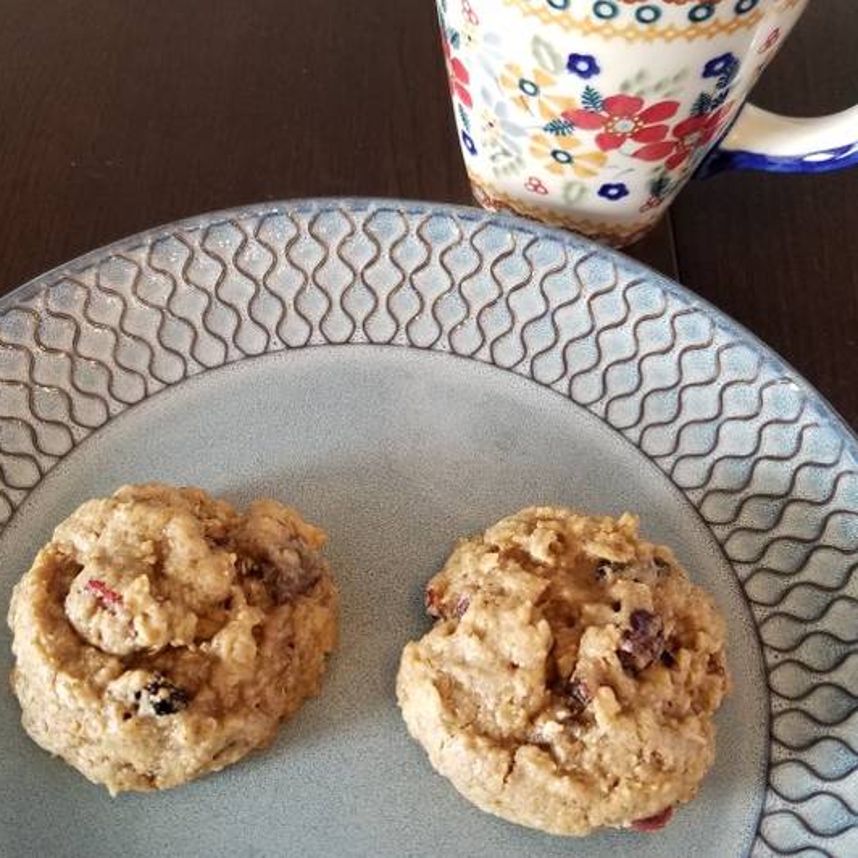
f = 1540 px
How far is the surface at (739, 360) from me, looking through this camera in metres? Just the number.
=> 0.35
Report the depth value at the cookie with dark raisin seen at (168, 633). Answer in metres. Just the number.
=> 0.30
Say which is nearer to the lens: the surface at (663, 54) or the surface at (273, 312).
=> surface at (663, 54)
how far apart the cookie with red cranberry seen at (568, 674) and the cookie with dark raisin seen at (168, 633)
Answer in metres. Just the number.
=> 0.08
